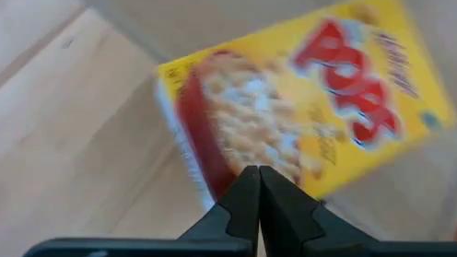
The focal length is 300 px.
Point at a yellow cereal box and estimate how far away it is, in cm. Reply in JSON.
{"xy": [312, 97], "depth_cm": 12.4}
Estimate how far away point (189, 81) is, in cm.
11.2
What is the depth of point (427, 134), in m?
0.14
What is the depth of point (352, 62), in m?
0.13
